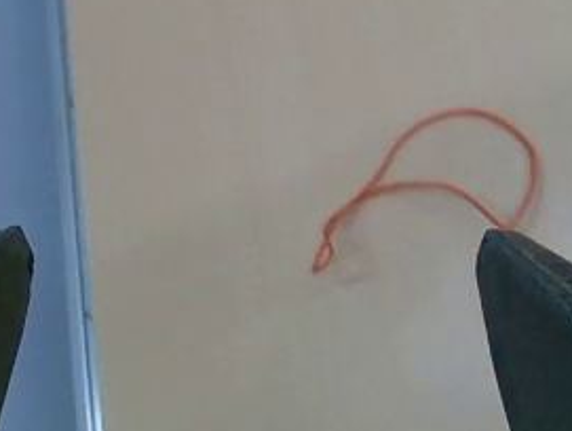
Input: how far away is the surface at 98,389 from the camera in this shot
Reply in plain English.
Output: Along the camera's viewing axis, the surface at 98,389 is 405 millimeters out.
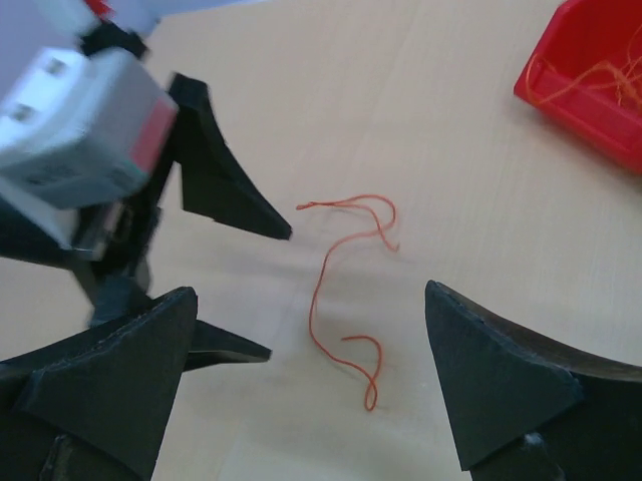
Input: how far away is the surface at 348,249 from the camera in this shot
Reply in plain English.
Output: Along the camera's viewing axis, the surface at 348,249 is 340 millimeters out.
